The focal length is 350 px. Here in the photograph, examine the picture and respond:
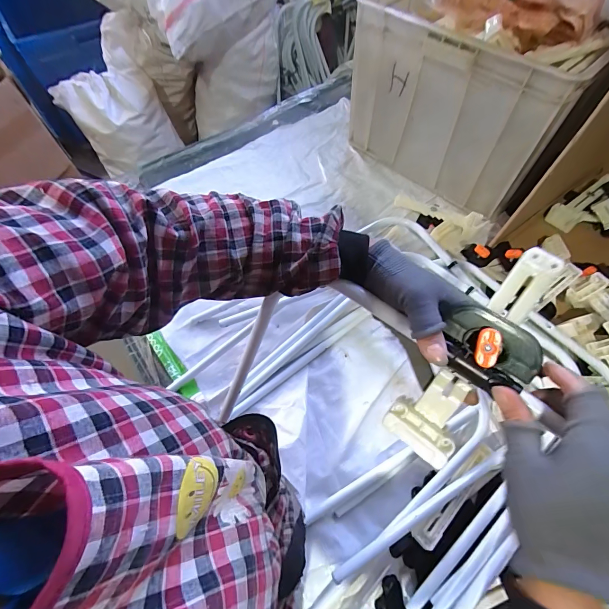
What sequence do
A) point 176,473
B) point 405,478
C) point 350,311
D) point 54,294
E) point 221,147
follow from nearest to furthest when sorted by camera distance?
point 176,473, point 54,294, point 405,478, point 350,311, point 221,147

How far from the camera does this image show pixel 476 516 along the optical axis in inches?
19.55

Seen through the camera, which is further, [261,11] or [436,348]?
[261,11]

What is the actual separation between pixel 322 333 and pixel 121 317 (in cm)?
44.5

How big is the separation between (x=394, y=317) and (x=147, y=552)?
0.238 m

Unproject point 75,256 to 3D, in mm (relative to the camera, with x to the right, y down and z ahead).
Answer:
(-147, -30, 221)

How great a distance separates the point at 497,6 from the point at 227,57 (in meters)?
1.109

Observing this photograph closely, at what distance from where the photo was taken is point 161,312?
0.312 m

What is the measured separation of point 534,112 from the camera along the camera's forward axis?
648mm

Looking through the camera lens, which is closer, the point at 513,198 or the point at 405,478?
the point at 405,478

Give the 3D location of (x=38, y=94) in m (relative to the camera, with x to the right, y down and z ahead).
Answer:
(-1.143, -0.901, 1.484)

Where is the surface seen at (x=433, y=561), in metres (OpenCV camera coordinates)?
(0.182, 0.364, 0.489)

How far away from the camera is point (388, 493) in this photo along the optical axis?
55.9 cm

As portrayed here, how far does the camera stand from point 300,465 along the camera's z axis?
0.549 metres

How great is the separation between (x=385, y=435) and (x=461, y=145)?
685mm

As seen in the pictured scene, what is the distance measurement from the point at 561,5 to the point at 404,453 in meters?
0.817

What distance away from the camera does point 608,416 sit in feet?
0.713

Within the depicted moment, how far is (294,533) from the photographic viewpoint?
42.8 cm

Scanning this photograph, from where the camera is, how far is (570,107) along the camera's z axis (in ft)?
2.124

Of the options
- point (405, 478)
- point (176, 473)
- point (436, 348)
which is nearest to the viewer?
point (176, 473)

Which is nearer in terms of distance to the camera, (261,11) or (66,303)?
(66,303)

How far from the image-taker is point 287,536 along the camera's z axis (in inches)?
15.97

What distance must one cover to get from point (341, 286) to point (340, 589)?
1.495 ft
